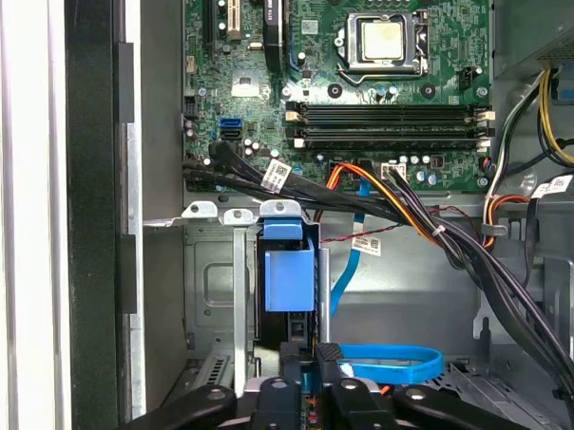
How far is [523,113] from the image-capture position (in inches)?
11.64

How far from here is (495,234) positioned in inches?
10.88

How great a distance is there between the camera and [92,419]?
0.145 metres

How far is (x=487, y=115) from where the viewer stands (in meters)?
0.284

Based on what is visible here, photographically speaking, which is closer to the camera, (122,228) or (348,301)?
(122,228)

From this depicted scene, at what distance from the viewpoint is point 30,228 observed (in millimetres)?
321

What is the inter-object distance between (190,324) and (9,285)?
0.163 m

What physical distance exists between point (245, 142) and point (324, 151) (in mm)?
62

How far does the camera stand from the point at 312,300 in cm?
16.3

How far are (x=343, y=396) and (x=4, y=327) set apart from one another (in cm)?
33.9

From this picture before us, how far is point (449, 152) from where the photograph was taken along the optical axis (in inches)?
11.94

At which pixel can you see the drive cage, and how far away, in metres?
(216, 287), 0.317 metres

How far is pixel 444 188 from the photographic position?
30.4cm

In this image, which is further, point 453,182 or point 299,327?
point 453,182

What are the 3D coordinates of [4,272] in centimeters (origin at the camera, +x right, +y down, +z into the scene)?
(-24.5, 5.0, 32.1)

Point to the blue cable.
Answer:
[387,364]

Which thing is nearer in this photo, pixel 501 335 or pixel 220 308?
pixel 501 335

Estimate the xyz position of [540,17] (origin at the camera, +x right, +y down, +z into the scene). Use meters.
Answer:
(0.175, -0.137, 0.258)

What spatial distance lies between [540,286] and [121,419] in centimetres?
31.9
